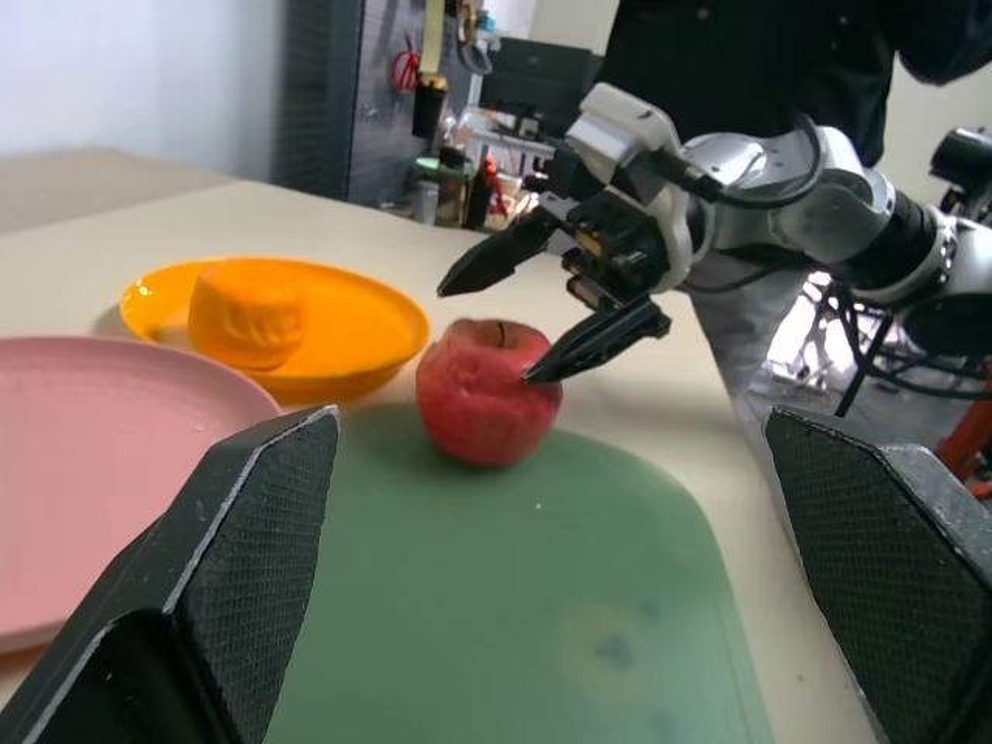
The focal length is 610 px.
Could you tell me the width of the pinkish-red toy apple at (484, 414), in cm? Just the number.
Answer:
7.5
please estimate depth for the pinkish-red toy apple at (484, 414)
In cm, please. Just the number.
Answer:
30.4
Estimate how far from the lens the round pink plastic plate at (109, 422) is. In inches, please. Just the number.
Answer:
11.6
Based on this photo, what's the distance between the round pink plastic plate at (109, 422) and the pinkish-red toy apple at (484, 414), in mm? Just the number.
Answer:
183
